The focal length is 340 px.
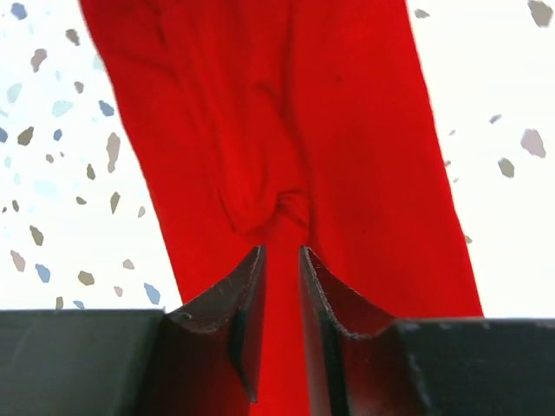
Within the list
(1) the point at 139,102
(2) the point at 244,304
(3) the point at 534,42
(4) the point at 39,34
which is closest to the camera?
(2) the point at 244,304

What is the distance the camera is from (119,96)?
0.246 meters

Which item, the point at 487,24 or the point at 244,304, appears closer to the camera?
the point at 244,304

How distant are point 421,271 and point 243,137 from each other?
14.9 cm

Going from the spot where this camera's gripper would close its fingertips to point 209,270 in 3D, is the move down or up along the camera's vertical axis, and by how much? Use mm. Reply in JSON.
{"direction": "down", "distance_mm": 25}

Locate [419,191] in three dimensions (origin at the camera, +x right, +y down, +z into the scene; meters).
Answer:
(0.087, -0.014, 0.220)

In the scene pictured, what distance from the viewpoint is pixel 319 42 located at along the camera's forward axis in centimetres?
22.0

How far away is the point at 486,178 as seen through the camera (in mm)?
215

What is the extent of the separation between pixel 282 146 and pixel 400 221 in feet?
0.303

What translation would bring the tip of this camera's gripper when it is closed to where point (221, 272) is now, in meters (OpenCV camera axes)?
(-0.045, 0.026, 0.102)

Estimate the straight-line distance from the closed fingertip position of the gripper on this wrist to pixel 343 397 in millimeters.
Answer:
93

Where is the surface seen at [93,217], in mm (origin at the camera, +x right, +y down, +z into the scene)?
(-154, 4, 273)

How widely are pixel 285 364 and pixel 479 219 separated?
0.168m

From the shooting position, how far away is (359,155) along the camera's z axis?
224mm

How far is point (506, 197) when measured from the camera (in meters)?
0.213

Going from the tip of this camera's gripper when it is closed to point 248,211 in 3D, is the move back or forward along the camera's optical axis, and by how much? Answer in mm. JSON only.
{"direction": "forward", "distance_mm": 86}

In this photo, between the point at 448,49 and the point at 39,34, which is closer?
the point at 448,49

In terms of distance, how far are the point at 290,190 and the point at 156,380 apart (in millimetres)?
202

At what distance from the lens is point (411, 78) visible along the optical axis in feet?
0.707

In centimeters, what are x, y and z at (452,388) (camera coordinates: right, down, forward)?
(1.5, 1.5, 3.0)

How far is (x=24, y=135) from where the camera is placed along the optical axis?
0.279 meters

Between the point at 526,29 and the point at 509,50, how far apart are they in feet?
0.047

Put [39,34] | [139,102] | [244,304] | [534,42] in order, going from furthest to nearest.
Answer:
[39,34] → [139,102] → [534,42] → [244,304]

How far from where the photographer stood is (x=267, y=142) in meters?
0.230

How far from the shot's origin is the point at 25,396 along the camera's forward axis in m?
0.029

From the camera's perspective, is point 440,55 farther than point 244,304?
Yes

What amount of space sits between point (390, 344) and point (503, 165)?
223 millimetres
